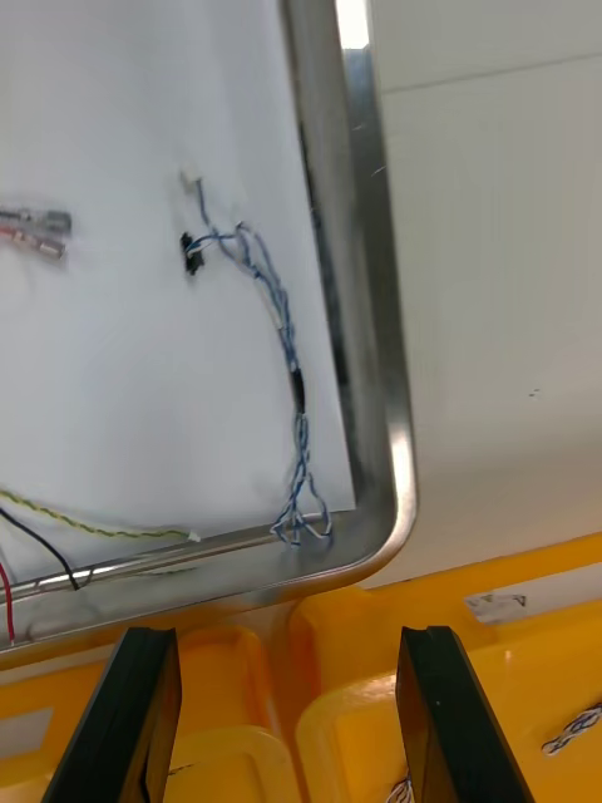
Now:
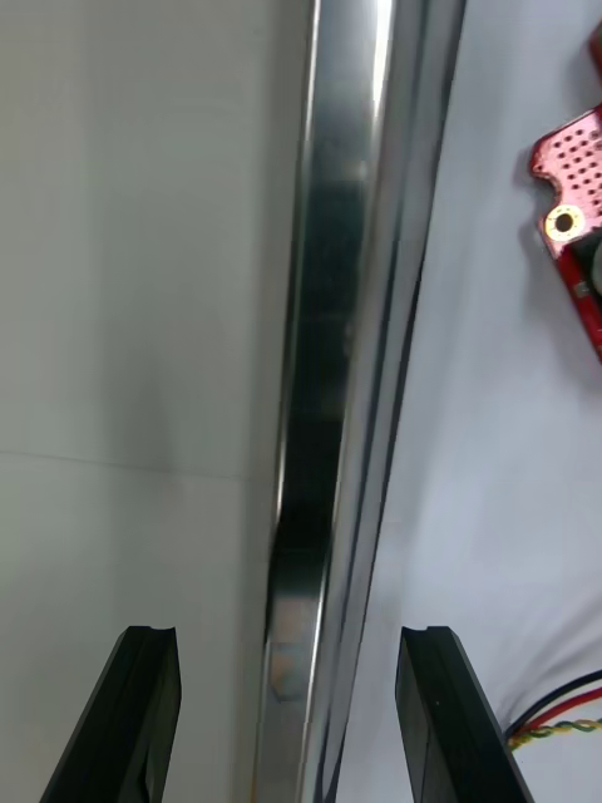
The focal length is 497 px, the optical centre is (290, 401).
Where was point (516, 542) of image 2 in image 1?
out of view
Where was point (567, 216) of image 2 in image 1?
out of view
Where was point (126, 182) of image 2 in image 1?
out of view
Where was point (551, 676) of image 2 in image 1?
out of view
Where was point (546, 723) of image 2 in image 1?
out of view
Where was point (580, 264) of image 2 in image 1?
out of view
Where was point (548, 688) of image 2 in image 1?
out of view
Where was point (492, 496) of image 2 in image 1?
out of view
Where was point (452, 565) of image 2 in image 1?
out of view
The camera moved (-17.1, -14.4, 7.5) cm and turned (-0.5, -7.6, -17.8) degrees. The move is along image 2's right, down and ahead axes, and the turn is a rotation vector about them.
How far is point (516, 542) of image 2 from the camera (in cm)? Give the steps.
In image 1: out of view, so can't triangulate
Estimated depth ≈ 11.5 cm
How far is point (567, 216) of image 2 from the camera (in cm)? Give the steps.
In image 1: out of view, so can't triangulate
Estimated depth ≈ 8.5 cm
